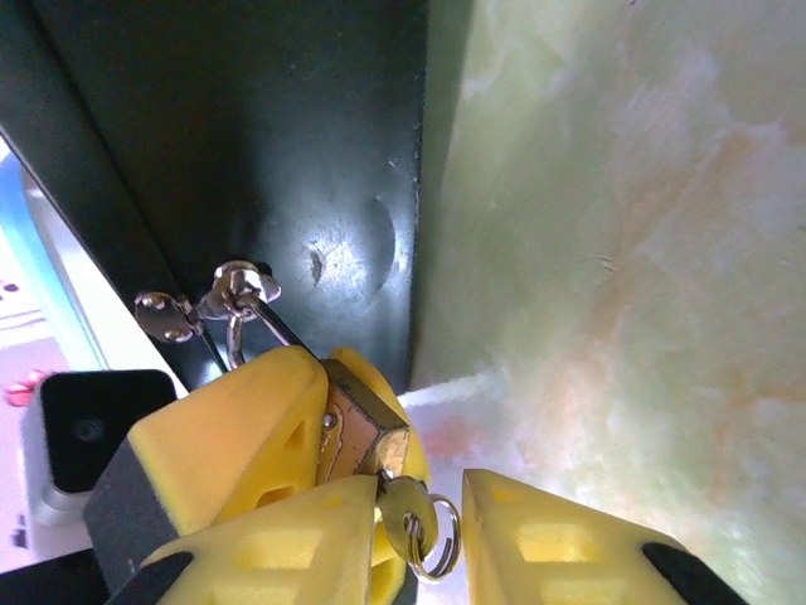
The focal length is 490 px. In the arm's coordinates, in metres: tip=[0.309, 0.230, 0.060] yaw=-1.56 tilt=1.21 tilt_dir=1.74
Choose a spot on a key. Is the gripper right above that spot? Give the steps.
Key: pixel (406, 504)
Going straight down, the gripper lands at: (619, 421)
Error right in the picture ≈ 0.002 m
Error up in the picture ≈ 0.001 m
Picture right, in the arm's axes = (cos(yaw), sin(yaw)) = (cos(-1.56), sin(-1.56)) = (0.011, -1.000)
Picture up, in the arm's axes = (-sin(yaw), cos(yaw)) = (1.000, 0.011)
Move = error right × picture right + error up × picture up = 0.002 × (0.011, -1.000) + 0.001 × (1.000, 0.011) = (0.001, -0.002) m
Target = tip + move = (0.309, 0.230) + (0.001, -0.002) = (0.310, 0.228) m
Distance to move = √(0.001² + (-0.002)²) = 0.002 m
Lined up (within 0.02 m)? 0.002 < 0.02, so yes
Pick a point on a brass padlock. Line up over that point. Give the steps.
Brass padlock: pixel (359, 427)
Going straight down, the gripper lands at: (619, 421)
Error right in the picture ≈ -0.010 m
Error up in the picture ≈ 0.011 m
Picture right, in the arm's axes = (cos(yaw), sin(yaw)) = (cos(-1.56), sin(-1.56)) = (0.011, -1.000)
Picture up, in the arm's axes = (-sin(yaw), cos(yaw)) = (1.000, 0.011)
Move = error right × picture right + error up × picture up = -0.010 × (0.011, -1.000) + 0.011 × (1.000, 0.011) = (0.011, 0.010) m
Target = tip + move = (0.309, 0.230) + (0.011, 0.010) = (0.320, 0.240) m
Distance to move = √(0.011² + 0.010²) = 0.015 m
Lined up before the move (within 0.02 m)? 0.015 < 0.02, so yes
